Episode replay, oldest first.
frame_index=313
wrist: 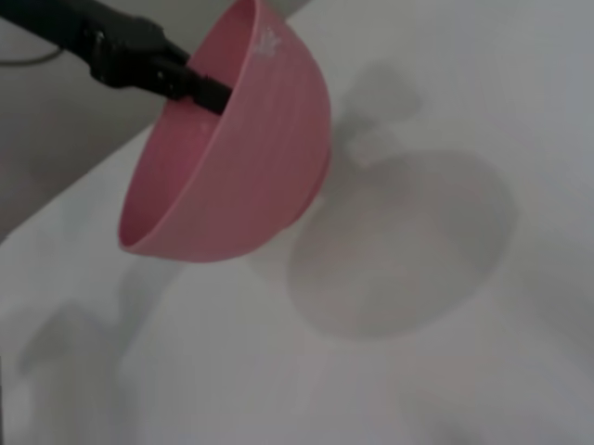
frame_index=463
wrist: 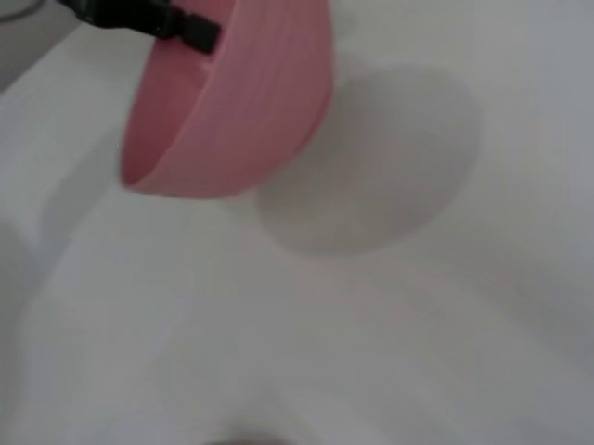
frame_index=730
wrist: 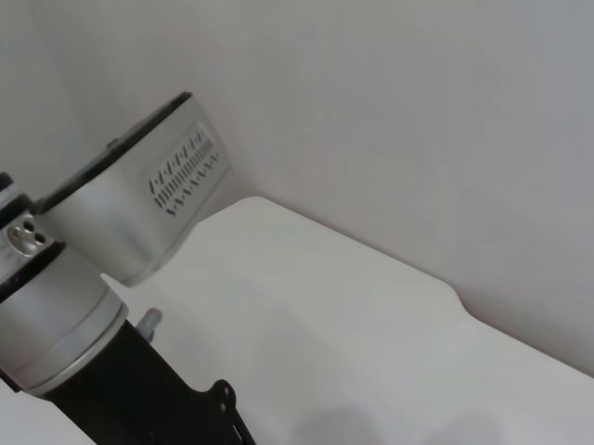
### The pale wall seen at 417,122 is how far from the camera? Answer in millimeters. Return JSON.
{"result_mm": 468}

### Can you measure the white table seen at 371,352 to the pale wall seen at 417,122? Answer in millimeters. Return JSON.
{"result_mm": 200}

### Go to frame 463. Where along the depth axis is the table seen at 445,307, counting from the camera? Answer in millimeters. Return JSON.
{"result_mm": 282}

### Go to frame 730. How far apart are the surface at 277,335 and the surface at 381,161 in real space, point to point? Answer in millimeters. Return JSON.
{"result_mm": 193}

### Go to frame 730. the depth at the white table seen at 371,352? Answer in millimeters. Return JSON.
{"result_mm": 486}

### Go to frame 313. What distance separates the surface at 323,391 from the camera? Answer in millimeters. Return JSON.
{"result_mm": 311}

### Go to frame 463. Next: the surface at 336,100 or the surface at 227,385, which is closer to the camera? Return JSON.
{"result": "surface at 227,385"}

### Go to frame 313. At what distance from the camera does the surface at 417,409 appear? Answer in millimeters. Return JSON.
{"result_mm": 279}

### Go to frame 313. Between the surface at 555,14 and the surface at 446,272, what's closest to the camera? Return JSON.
{"result": "surface at 446,272"}

